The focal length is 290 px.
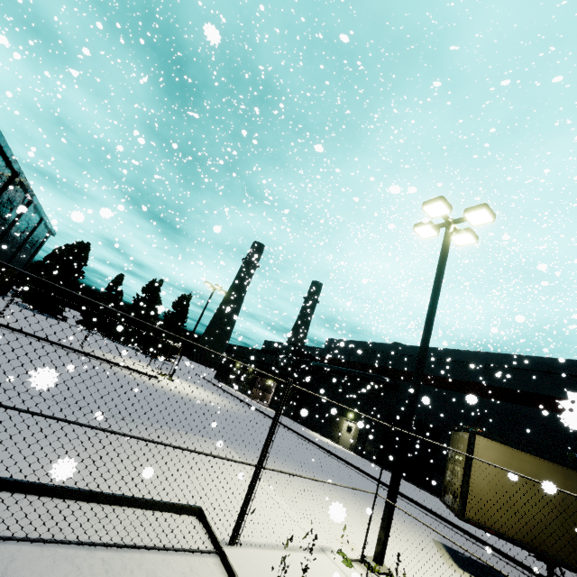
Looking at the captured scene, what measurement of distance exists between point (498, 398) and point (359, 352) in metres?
15.6

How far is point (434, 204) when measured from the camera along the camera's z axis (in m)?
9.24

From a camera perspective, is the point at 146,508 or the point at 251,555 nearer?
the point at 251,555

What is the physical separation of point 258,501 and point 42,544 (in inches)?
190

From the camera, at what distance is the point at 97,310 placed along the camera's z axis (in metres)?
50.4

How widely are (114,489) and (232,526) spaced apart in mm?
2329

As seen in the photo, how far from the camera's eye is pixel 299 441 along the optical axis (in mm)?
22219

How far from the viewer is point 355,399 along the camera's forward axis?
1190 inches

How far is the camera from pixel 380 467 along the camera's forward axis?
2462 cm

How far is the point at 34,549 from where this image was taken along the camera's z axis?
3594 millimetres

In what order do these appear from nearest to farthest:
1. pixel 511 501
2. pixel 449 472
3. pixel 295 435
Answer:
pixel 511 501 → pixel 449 472 → pixel 295 435

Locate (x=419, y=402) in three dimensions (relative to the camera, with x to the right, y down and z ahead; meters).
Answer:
(11.30, 9.82, 24.84)

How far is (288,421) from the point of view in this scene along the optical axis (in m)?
30.9

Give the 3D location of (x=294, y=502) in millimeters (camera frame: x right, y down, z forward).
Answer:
(184, 6720, 9055)

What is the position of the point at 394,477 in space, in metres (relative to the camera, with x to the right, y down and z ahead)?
(2.67, 4.76, 7.27)

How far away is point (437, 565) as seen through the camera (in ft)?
28.2

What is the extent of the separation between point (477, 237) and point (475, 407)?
16.9 metres

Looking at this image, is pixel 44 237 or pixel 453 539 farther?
pixel 44 237

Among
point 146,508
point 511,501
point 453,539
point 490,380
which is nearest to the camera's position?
point 146,508

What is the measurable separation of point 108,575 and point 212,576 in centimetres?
150

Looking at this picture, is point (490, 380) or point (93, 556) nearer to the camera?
point (93, 556)

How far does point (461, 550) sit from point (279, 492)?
7.82 metres

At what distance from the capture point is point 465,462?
977cm
